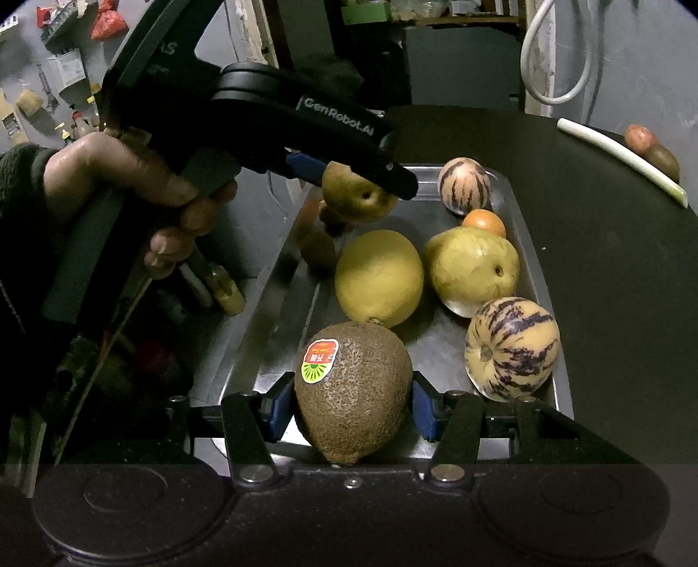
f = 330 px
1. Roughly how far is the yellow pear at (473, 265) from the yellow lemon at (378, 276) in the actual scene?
approx 5.3 cm
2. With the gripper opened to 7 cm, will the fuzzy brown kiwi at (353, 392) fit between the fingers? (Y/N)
Y
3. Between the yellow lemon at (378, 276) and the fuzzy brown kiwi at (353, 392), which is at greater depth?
The yellow lemon.
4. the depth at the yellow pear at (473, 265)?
It's 17.2 cm away.
